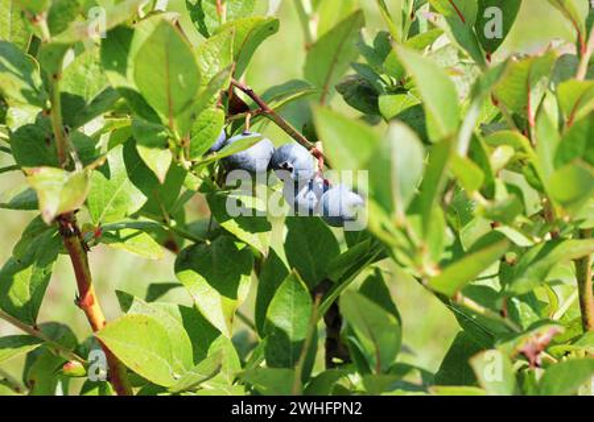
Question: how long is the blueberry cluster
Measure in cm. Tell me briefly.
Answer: Probably 4.4 cm.

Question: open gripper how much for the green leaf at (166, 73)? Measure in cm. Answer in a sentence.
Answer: I'd say 1.6 cm.

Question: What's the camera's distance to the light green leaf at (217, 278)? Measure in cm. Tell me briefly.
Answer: Somewhere near 42.0 cm.

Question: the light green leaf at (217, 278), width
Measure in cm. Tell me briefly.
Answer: Approximately 1.9 cm.

